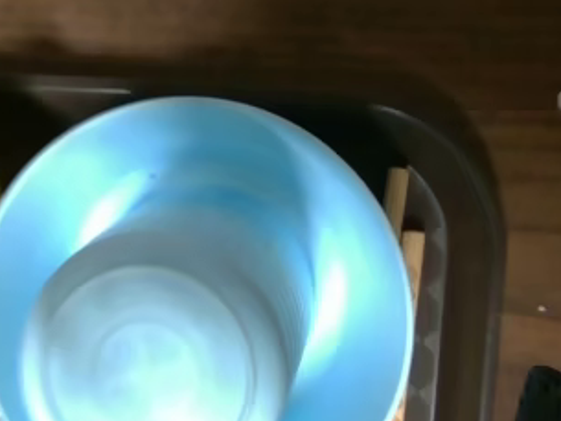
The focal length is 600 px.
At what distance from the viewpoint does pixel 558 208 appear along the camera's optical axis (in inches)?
8.21

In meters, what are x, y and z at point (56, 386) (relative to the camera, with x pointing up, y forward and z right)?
(-0.037, 0.120, -0.047)

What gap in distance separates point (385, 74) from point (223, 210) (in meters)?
0.087

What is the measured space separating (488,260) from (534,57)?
0.069 m

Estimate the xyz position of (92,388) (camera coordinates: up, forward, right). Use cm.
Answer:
(-3.7, 12.0, -3.9)

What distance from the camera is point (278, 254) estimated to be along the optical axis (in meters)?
0.156

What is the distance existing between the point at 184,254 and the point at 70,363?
0.106 ft

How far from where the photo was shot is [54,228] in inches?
6.87

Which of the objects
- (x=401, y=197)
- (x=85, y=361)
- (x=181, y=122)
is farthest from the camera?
(x=401, y=197)

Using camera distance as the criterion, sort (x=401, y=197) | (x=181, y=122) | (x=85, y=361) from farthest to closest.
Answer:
(x=401, y=197) > (x=181, y=122) > (x=85, y=361)

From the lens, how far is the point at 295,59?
20.8 cm

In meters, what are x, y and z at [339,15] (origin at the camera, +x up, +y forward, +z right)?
(0.067, 0.208, 0.020)

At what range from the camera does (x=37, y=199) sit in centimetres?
16.4

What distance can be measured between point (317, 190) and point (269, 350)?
0.056m

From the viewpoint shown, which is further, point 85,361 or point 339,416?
point 339,416

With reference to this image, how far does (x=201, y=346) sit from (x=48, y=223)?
7.9 centimetres

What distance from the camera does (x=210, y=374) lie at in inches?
4.67

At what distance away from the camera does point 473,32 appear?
0.208m

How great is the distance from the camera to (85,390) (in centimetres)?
12.0

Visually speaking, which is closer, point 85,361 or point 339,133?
point 85,361

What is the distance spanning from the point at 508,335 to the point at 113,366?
5.60 inches

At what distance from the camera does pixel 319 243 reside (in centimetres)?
17.6

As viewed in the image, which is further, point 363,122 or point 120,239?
point 363,122
